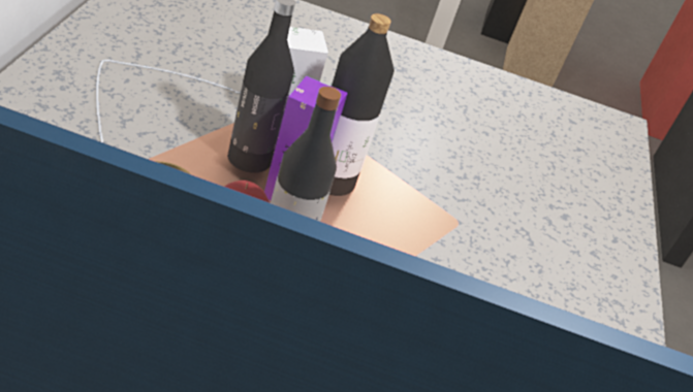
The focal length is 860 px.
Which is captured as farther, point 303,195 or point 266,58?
point 266,58

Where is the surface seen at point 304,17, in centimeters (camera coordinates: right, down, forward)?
(-9.4, -39.5, 188.8)

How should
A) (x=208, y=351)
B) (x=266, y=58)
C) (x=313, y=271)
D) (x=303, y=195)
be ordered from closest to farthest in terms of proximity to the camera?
(x=313, y=271) < (x=208, y=351) < (x=303, y=195) < (x=266, y=58)

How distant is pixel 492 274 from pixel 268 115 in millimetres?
440

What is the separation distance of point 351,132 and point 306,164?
0.23 metres

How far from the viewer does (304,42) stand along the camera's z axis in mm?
1422

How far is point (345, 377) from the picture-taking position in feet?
2.31

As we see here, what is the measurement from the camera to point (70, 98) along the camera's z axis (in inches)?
57.17

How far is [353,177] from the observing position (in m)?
1.42

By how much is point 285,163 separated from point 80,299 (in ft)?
1.53

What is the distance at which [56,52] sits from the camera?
1.55m

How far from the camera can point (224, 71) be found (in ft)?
5.37

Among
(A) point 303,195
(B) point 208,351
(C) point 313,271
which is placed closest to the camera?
(C) point 313,271

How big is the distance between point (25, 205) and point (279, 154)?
2.182 ft

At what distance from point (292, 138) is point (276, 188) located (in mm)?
136

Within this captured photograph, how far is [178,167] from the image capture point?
1.33 m

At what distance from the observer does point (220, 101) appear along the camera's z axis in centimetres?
155.8

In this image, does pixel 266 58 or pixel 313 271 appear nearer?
pixel 313 271

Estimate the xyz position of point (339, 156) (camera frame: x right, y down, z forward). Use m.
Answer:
(-0.012, -0.064, 1.379)

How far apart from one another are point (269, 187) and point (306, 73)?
0.21 meters

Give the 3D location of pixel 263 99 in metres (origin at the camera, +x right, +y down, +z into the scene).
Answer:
(-0.129, -0.150, 1.330)

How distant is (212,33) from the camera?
1.74 m

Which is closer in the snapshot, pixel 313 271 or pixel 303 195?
pixel 313 271
